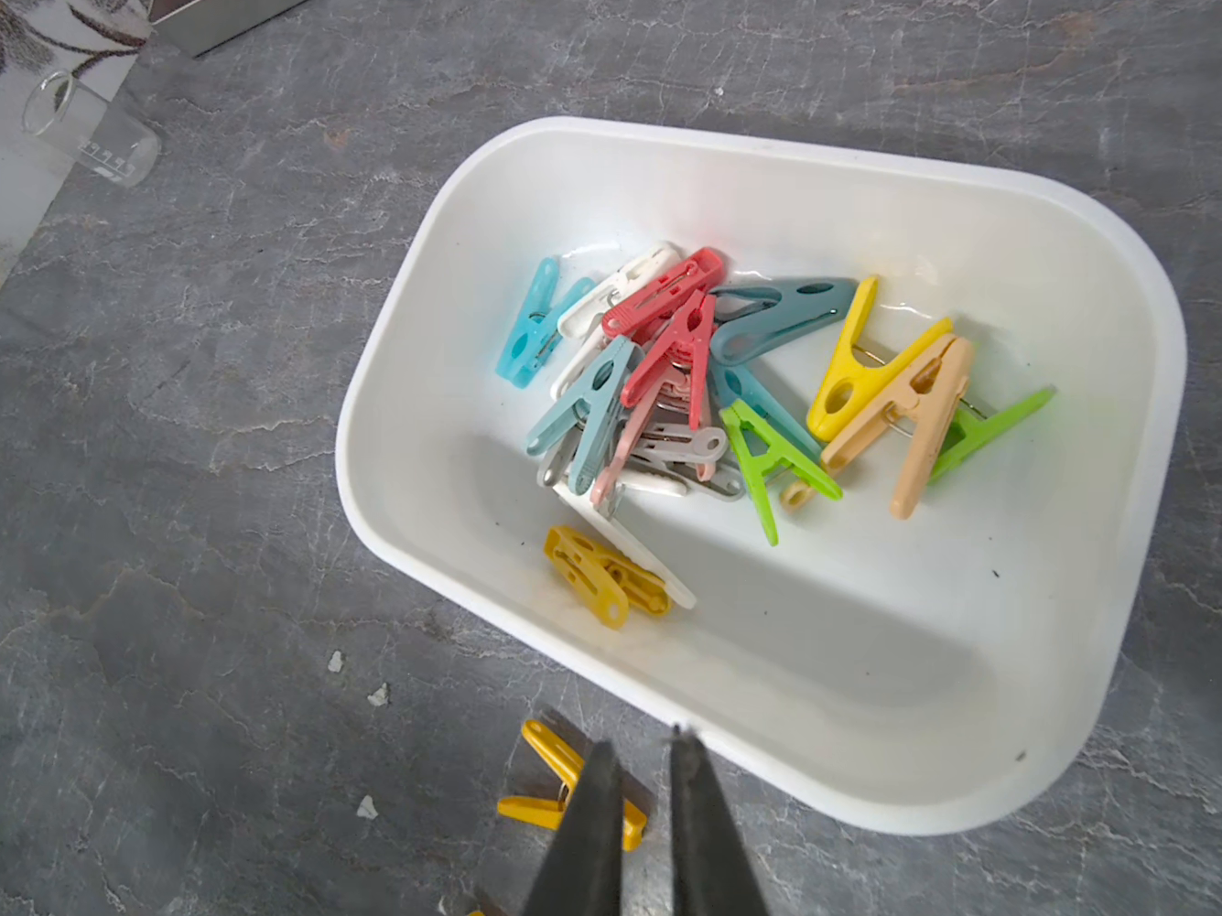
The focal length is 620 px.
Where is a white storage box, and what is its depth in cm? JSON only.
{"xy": [891, 661], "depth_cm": 20.5}
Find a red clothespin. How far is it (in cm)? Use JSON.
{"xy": [689, 279], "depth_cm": 25.2}
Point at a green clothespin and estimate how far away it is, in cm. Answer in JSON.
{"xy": [744, 420], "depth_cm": 22.4}
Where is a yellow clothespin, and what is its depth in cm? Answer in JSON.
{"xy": [524, 809], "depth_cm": 22.6}
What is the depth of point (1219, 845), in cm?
16.9
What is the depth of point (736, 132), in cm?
28.7
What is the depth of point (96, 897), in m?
0.302
